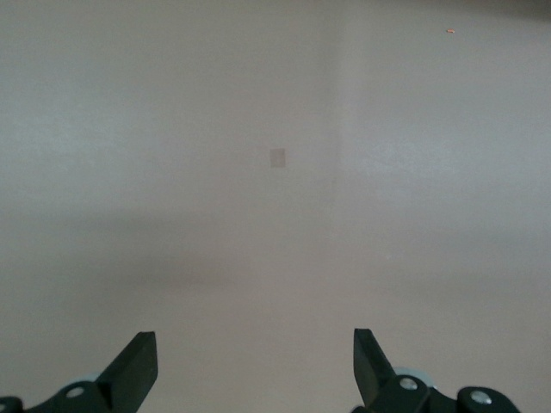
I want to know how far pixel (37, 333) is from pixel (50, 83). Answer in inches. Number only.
15.8

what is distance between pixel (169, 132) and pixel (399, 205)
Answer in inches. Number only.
15.3

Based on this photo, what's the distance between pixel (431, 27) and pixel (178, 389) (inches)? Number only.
28.5

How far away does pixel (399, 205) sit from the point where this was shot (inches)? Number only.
21.5

